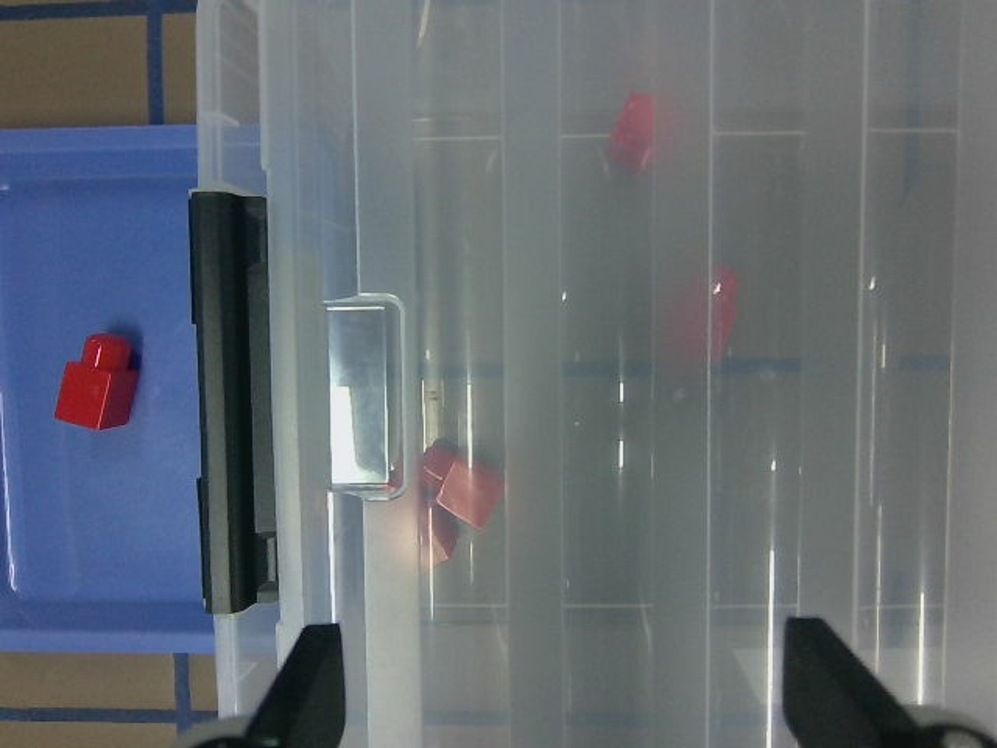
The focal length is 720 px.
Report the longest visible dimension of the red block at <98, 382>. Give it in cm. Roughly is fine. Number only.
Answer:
6
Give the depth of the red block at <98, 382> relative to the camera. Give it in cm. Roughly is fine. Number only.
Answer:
45
